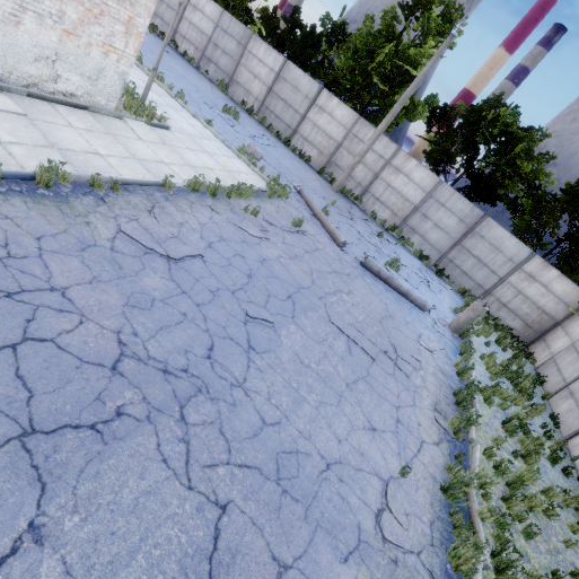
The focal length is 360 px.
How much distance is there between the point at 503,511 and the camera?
7027 millimetres

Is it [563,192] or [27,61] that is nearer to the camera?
[27,61]

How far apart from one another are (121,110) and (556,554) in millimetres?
14656

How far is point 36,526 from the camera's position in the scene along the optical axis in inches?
108

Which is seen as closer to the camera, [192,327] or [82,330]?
[82,330]

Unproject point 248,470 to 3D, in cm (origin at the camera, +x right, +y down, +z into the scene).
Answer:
(-50, 217, 429)

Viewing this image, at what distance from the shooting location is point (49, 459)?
3.10 meters

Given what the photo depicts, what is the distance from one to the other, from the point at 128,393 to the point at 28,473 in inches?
48.1

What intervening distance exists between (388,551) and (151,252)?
18.7ft

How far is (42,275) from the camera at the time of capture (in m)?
4.48

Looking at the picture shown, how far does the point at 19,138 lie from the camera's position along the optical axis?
20.7 ft

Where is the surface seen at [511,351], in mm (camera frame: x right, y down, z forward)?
(10150, 2864, 17307)

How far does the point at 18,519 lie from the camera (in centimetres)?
269

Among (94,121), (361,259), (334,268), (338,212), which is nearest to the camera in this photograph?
(94,121)

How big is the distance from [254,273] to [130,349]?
3.85m

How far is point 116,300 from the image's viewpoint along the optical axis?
4947 mm

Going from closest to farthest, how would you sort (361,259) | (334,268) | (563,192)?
(334,268) < (361,259) < (563,192)

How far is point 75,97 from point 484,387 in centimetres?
1345

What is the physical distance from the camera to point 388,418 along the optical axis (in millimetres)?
6980

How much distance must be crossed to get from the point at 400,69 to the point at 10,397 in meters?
23.2

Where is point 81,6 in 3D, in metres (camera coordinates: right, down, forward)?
(-4.42, -6.00, 7.42)

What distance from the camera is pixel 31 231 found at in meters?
4.90

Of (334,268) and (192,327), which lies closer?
(192,327)
